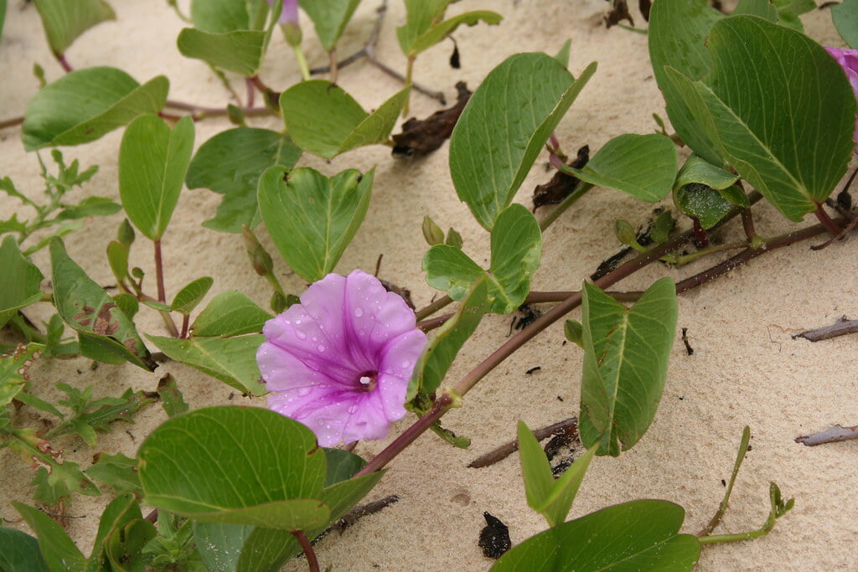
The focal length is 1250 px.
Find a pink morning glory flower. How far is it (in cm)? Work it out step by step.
Position in the image: (343, 358)
Edge pixels: (313, 431), (375, 277)
Span in the image = sqrt((375 - 313)^2 + (431 - 277)^2) = 166 px
True span: about 5.6 cm
Depth = focal length * true span / span in the image = 1250 * 5.6 / 166 = 42.2 cm
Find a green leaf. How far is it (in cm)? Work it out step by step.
Position in the image: (214, 476)
Edge pixels: (137, 455), (323, 480)
Span in the image = sqrt((323 - 137)^2 + (480 - 455)^2) = 188 px
True span: about 5.6 cm
Depth = focal length * true span / span in the image = 1250 * 5.6 / 188 = 37.2 cm
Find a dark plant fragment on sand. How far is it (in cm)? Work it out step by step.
Position in the image: (430, 128)
Edge pixels: (394, 154), (470, 95)
Span in the image = sqrt((470 - 394)^2 + (154 - 95)^2) = 96 px
True span: about 4.3 cm
Depth = focal length * true span / span in the image = 1250 * 4.3 / 96 = 56.0 cm
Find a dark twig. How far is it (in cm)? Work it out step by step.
Position in the image: (514, 443)
Edge pixels: (468, 467), (577, 418)
Span in the image = sqrt((577 - 468)^2 + (467 - 418)^2) = 120 px
True span: about 4.3 cm
Depth = focal length * true span / span in the image = 1250 * 4.3 / 120 = 44.8 cm
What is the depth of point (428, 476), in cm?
45.2
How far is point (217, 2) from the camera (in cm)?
60.6
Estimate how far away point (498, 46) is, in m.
0.60
